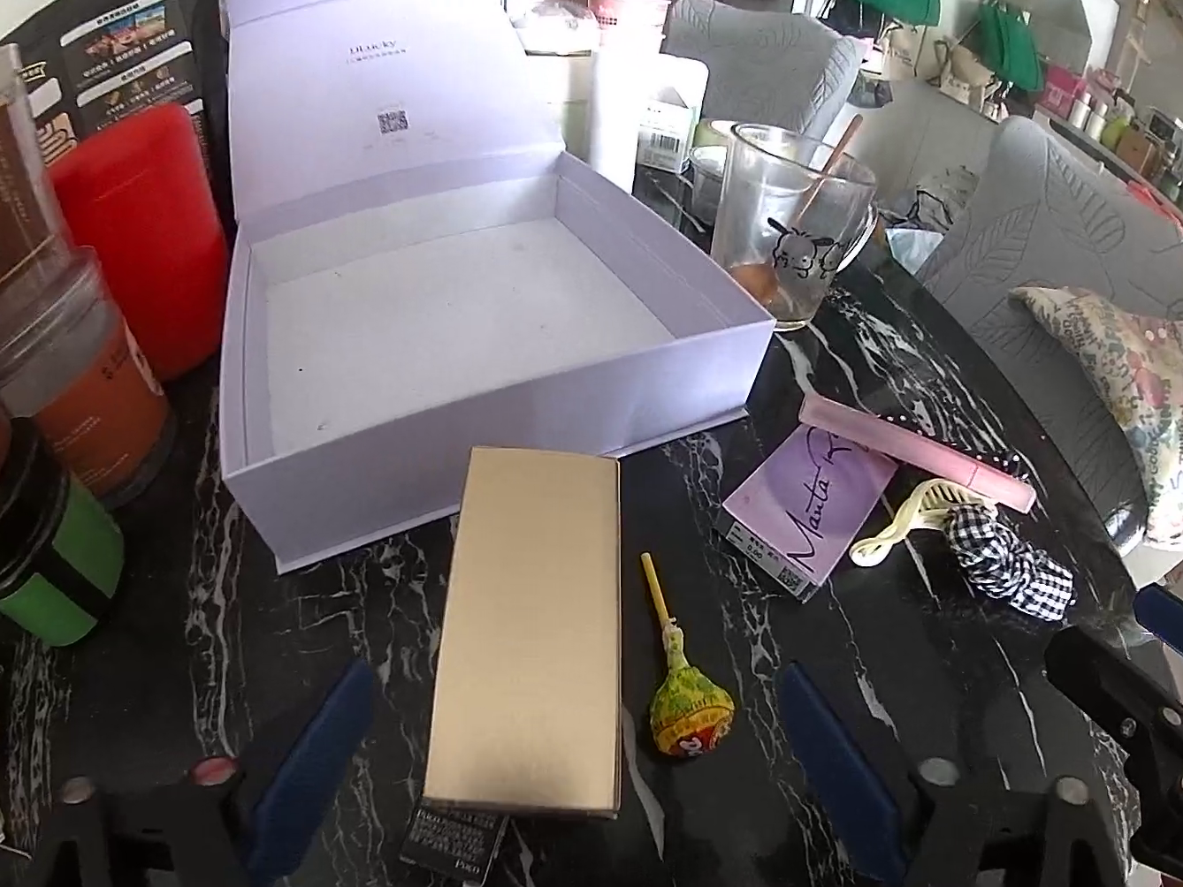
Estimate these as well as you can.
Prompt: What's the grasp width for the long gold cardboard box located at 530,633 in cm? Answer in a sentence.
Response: To fit around the long gold cardboard box located at 530,633, the fingers should spread 4 cm.

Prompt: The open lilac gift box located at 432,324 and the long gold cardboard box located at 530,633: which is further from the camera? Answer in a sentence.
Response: Between the open lilac gift box located at 432,324 and the long gold cardboard box located at 530,633, the more distant from the lens is the open lilac gift box.

